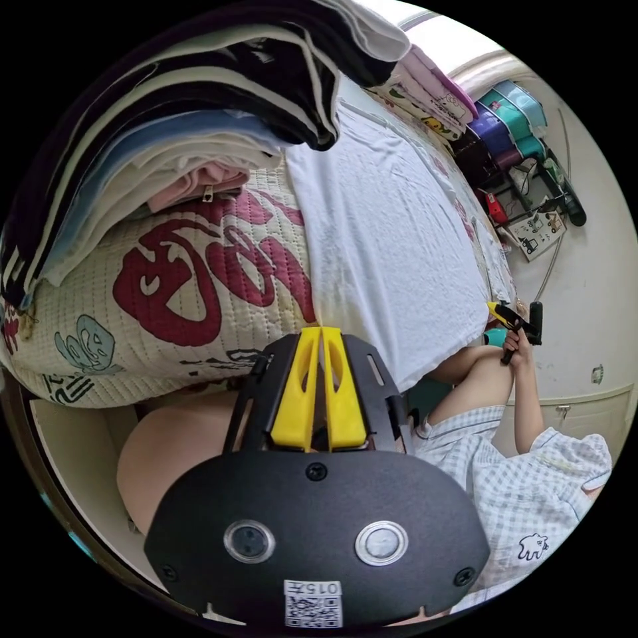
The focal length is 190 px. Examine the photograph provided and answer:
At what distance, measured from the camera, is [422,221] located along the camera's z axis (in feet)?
1.213

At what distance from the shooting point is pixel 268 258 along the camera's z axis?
209 millimetres

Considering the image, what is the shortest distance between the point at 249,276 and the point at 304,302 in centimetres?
7.3

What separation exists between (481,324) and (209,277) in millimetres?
687

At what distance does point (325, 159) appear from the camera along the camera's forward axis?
0.881 ft

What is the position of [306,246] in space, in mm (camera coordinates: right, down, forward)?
(-18, -105, 236)

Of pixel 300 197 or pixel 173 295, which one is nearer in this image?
pixel 173 295

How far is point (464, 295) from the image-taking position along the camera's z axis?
0.417 metres

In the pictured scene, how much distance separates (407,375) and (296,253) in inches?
9.50

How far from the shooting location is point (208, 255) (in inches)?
7.11

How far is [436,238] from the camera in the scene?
0.389 meters

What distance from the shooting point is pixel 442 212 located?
444mm

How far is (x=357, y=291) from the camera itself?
10.05 inches

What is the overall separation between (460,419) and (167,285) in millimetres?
738

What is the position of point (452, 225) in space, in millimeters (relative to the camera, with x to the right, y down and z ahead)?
(433, -326, 466)

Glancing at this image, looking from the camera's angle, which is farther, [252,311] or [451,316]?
[451,316]

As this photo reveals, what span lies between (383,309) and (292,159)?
1.025 feet

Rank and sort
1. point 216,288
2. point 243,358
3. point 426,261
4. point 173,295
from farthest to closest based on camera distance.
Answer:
point 426,261 → point 243,358 → point 216,288 → point 173,295

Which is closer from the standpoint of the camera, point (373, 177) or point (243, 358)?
point (243, 358)

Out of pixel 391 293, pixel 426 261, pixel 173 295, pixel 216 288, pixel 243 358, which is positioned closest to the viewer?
pixel 173 295

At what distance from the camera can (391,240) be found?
0.988 ft

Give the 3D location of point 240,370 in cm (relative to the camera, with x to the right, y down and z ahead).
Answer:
(-12.3, 6.9, 27.0)

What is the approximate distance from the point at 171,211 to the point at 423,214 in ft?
1.682
